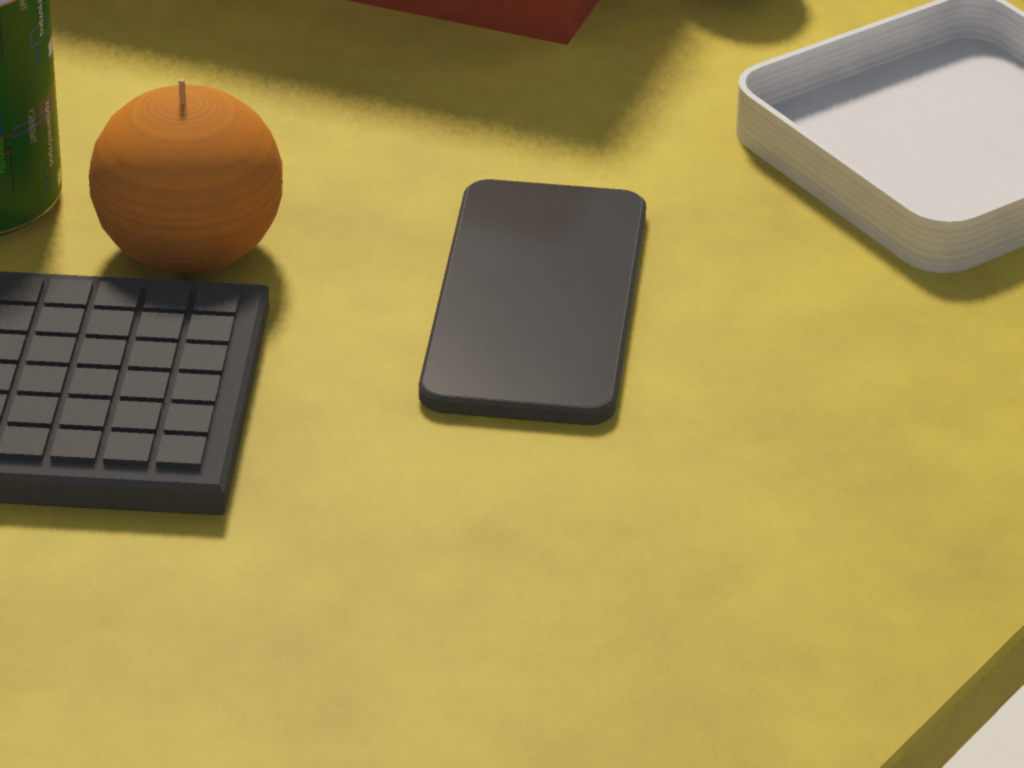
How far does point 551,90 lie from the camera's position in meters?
1.469

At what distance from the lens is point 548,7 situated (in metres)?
1.493

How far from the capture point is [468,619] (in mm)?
1183

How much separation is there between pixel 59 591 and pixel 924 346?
35.2 centimetres

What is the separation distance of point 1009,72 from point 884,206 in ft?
0.485

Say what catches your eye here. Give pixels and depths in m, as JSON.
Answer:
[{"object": "phone", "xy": [535, 303], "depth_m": 1.325}]

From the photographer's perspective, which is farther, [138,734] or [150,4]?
[150,4]

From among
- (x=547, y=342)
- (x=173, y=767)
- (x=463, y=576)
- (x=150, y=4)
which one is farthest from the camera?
(x=150, y=4)

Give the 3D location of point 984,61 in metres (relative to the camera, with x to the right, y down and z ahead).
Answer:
(0.205, -0.140, 1.489)

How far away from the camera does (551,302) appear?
1325 millimetres

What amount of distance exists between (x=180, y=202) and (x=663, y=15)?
304 mm

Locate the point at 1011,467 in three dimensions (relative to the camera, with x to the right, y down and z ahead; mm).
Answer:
(183, 31, 1259)

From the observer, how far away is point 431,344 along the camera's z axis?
130.2 cm

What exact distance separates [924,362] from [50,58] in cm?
36.2

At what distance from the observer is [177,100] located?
1323mm

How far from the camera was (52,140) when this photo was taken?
1368 millimetres

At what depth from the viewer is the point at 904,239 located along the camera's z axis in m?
1.362
